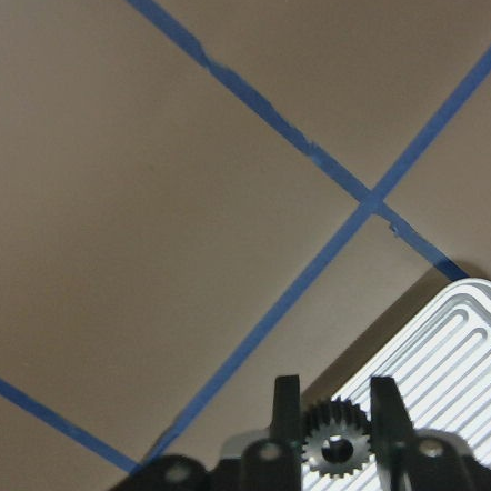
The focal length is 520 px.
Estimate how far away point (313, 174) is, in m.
0.314
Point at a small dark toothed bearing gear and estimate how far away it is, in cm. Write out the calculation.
Position in the image: (337, 429)
Opposite edges: (304, 437), (368, 437)
Size in pixels = 368 − 304 = 64 px
True size ≈ 1.6 cm
Depth = focal length × true size ÷ size in pixels = 520 × 1.6 ÷ 64 = 13.0 cm
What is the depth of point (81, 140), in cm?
29.8
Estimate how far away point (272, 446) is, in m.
0.115
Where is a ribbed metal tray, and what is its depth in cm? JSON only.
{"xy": [478, 371], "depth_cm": 35.4}
